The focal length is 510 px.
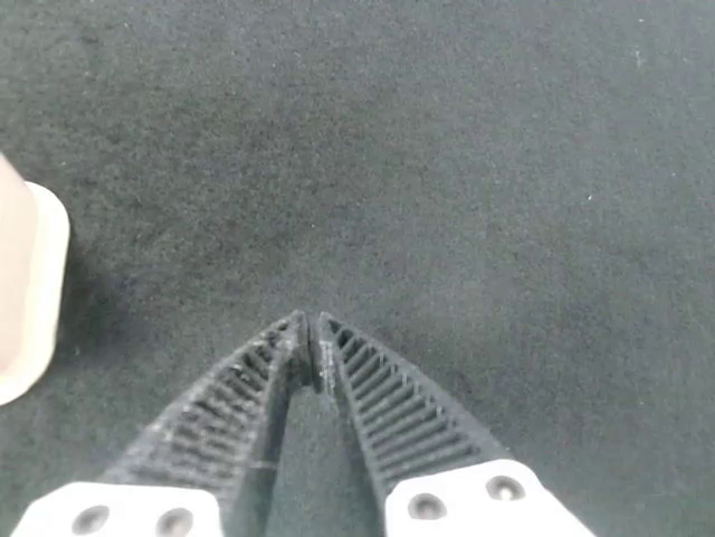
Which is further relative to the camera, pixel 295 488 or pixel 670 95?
pixel 670 95

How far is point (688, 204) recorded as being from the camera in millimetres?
215

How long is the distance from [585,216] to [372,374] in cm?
13.4

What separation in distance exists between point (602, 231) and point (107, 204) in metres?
0.184

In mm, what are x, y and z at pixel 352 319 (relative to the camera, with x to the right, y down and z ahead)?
(0, 20, 172)

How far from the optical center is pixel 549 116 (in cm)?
21.6

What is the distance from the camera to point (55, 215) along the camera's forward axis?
0.533ft

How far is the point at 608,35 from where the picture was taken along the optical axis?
9.38 inches

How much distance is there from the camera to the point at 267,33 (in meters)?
0.205

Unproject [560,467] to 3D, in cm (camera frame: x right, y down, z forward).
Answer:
(6.9, 6.8, 16.9)

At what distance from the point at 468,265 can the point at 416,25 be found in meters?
0.110

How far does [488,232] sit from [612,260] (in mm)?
51

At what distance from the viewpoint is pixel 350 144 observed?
7.65 inches

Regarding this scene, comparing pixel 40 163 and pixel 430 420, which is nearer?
pixel 430 420

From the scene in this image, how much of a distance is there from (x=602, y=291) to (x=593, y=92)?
92 mm

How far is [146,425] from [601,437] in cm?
14.8

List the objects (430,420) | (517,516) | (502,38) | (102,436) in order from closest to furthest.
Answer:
(517,516) → (430,420) → (102,436) → (502,38)

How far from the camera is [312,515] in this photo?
0.151m

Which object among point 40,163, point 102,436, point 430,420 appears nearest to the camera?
point 430,420

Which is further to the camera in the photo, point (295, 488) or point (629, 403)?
point (629, 403)

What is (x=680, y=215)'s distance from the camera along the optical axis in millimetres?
212

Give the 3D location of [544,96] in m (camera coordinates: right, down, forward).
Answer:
(0.083, -0.070, 0.219)

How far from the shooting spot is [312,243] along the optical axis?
179mm
